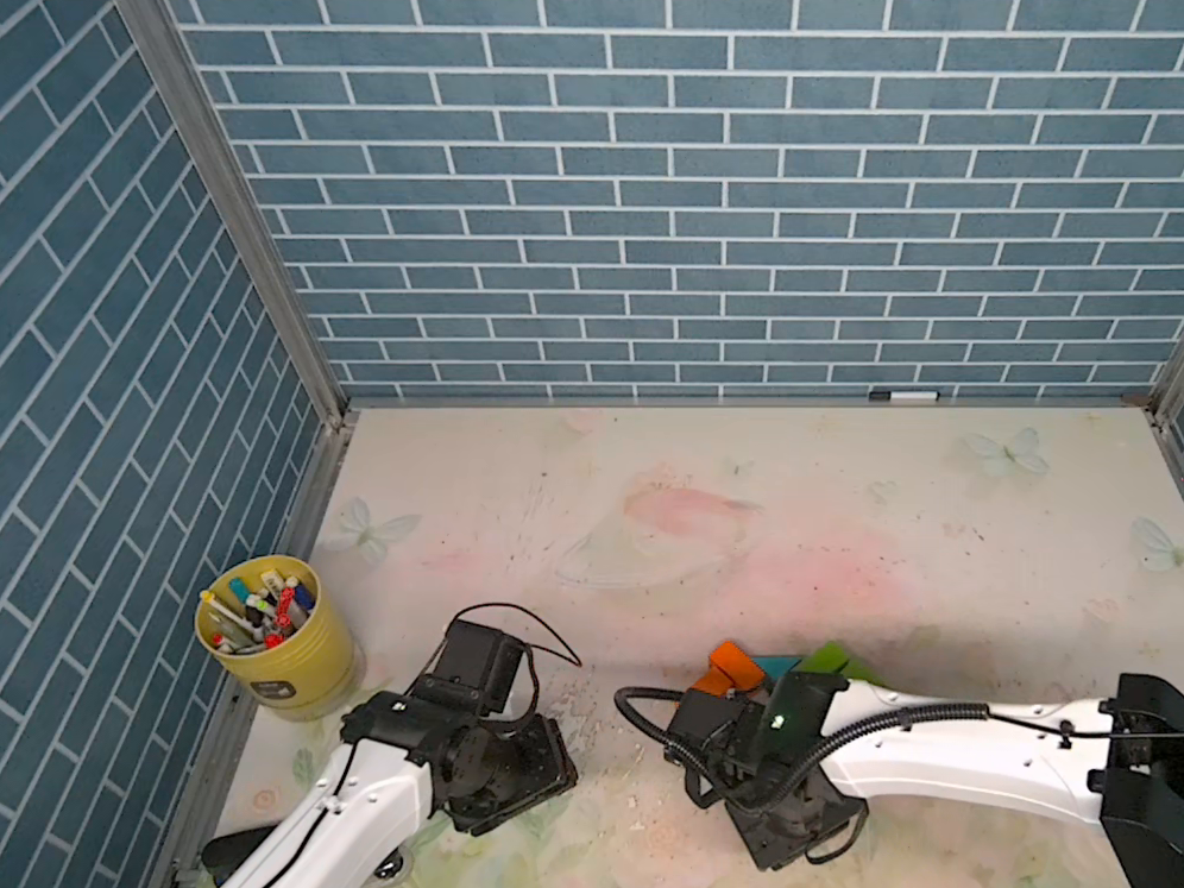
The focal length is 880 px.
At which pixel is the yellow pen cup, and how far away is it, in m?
(270, 623), 0.900 m
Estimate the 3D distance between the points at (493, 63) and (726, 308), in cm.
40.1
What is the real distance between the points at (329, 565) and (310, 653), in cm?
23.6
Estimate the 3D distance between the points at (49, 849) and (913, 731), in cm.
73.1
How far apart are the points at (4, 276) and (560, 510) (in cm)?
59.6
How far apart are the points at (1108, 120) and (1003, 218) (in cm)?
14.8
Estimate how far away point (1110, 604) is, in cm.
103.5
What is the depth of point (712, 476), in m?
1.154
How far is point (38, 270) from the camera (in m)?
0.728
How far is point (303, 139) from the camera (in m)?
0.968
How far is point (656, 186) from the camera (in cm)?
101.2
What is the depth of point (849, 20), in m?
0.870
